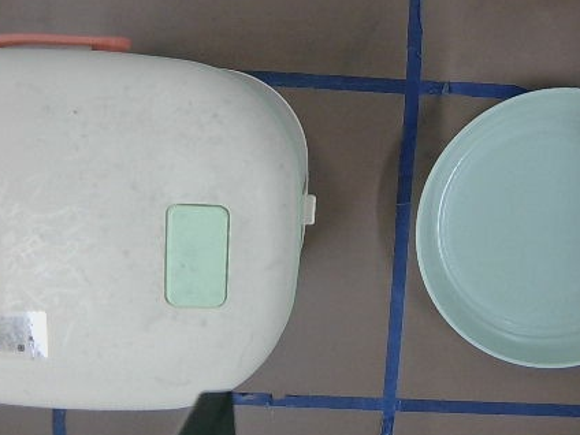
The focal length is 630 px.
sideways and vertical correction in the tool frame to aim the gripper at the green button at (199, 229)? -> It's 8.8 cm to the left and 2.4 cm up in the gripper's frame.
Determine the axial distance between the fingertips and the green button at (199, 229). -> Still 11.1 cm.
